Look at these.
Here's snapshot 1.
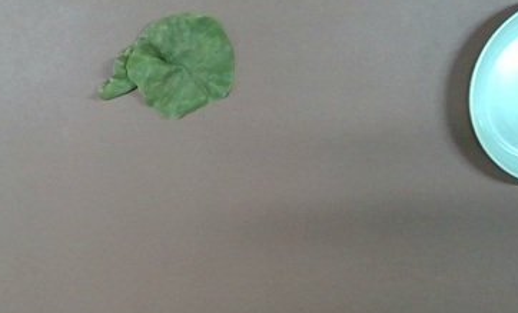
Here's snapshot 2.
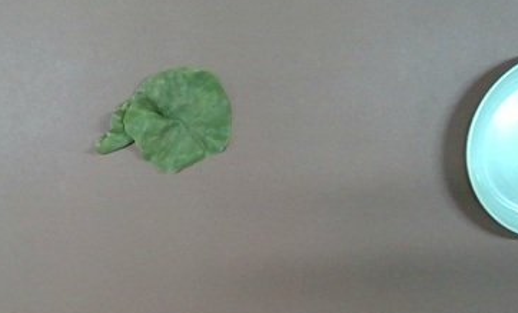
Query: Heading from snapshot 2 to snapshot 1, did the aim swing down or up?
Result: down
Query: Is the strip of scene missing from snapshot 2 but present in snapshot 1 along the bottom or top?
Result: bottom
